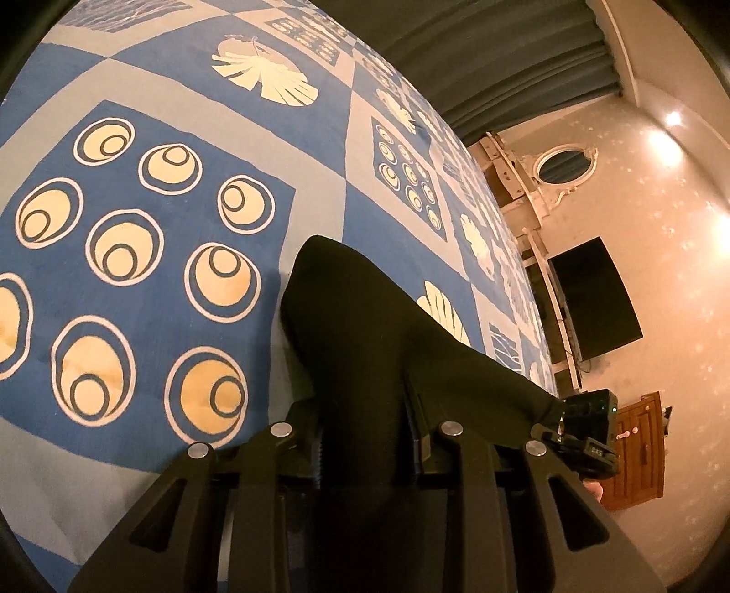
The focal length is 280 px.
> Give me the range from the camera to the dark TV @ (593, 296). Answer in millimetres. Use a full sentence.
The dark TV @ (593, 296) lies at roughly 1408 mm from the camera.
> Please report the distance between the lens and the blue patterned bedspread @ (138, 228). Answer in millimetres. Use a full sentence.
In camera coordinates, the blue patterned bedspread @ (138, 228) has a depth of 80 mm.
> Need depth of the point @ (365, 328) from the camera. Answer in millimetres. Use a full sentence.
The distance between the lens and the point @ (365, 328) is 117 mm.
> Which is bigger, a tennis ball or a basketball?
A basketball is bigger than a tennis ball.
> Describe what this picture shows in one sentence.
A wrist or hand-held camera looks over a gripper at a piece of black fabric on a bed with a blue patterned cover, with a second gripper at the right and a room wall behind.
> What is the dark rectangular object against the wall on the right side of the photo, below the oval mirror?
A TV
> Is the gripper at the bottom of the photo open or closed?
The gripper is open.
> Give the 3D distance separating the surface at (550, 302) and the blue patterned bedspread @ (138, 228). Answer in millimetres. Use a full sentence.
Between the surface at (550, 302) and the blue patterned bedspread @ (138, 228), the distance is 2025 mm.
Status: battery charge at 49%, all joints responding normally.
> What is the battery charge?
49%
